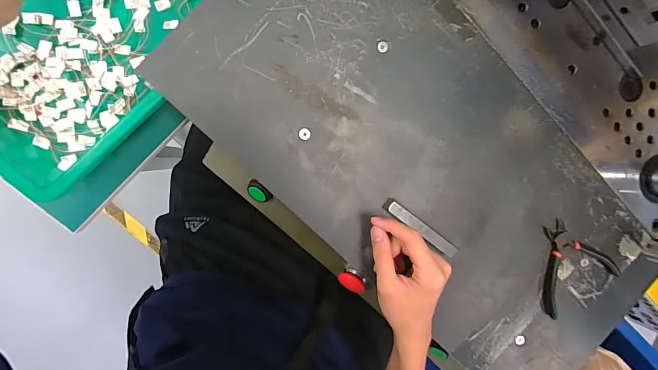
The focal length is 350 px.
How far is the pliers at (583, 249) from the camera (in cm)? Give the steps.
Edge pixels: (556, 218), (556, 318)
True span parallel to the image plane ~ 12.8 cm
Span in pixels = 318 - 218 = 100 px
Distance from the camera = focal length * true span / span in pixels = 350 * 12.8 / 100 = 44.8 cm
